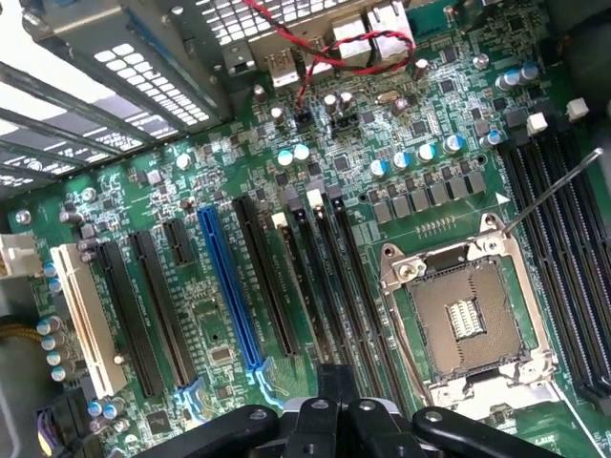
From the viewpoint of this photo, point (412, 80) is 20 cm away.
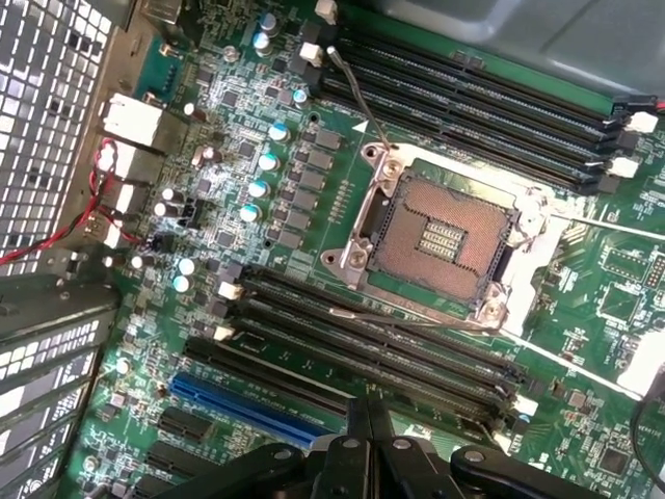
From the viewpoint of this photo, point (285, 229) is 21 cm away.
